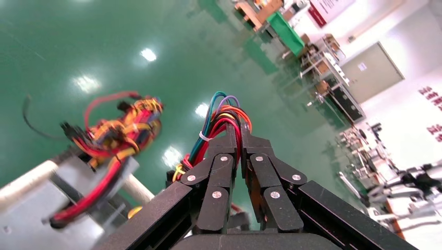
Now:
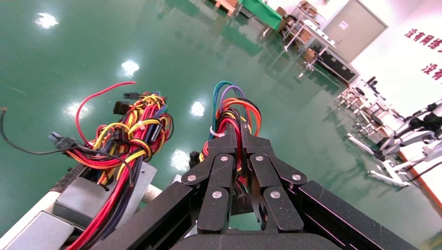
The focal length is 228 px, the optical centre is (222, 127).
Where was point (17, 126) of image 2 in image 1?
[28, 87]
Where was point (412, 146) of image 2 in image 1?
[399, 200]
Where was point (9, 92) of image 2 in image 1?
[29, 55]
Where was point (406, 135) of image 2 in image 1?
[396, 188]
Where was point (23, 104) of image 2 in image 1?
[39, 69]
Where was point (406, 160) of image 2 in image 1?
[391, 212]
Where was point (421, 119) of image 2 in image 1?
[414, 176]
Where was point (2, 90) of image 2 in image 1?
[24, 51]
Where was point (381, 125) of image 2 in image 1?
[375, 172]
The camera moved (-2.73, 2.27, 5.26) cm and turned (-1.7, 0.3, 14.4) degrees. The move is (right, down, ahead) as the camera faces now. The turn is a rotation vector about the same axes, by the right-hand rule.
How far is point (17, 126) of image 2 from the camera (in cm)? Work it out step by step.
In image 1: (28, 87)
Lens distortion: small
Without the rotation = (28, 87) rotated by (1.7, -0.3, -14.4) degrees = (21, 130)
Shift in x = 21 - 17 = 4 px, too small to triangulate
Depth by eye: about 115.1 cm
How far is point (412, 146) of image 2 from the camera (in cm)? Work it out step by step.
In image 1: (399, 200)
Lens distortion: small
Without the rotation = (399, 200) rotated by (1.7, -0.3, -14.4) degrees = (408, 147)
Shift in x = 408 - 412 = -4 px, too small to triangulate
Depth by eye: about 392.0 cm
